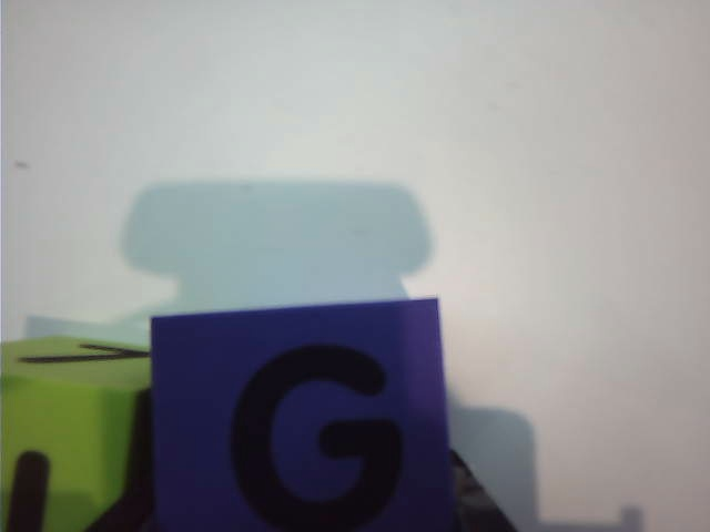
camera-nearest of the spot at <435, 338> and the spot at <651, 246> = spot at <435, 338>
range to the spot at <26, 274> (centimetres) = 14
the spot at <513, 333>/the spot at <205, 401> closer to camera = spot at <205, 401>
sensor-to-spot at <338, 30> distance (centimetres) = 14
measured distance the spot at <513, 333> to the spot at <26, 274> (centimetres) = 14
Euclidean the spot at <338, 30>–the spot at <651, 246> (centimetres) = 10
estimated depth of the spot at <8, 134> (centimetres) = 14
